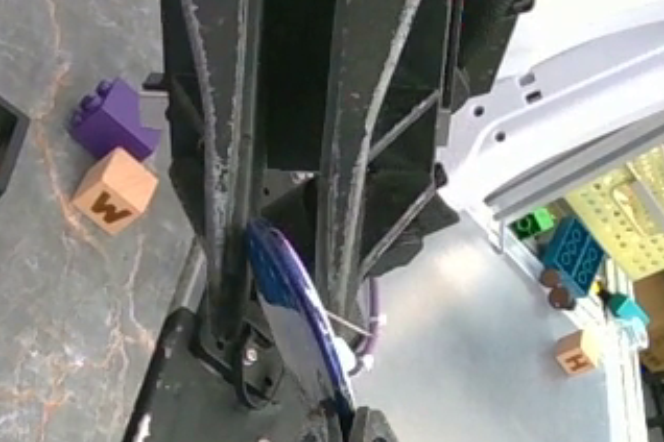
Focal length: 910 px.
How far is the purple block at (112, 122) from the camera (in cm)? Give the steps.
Real span ≈ 4.8 cm
Endpoints: (85, 95), (149, 159)
Span in pixels = √((149 - 85)² + (159 - 95)²) = 91 px
Distance = focal length × real span / span in pixels = 910 × 4.8 / 91 = 48.0 cm
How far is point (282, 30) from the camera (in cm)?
20.4
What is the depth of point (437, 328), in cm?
74.1
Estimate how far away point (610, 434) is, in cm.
92.9
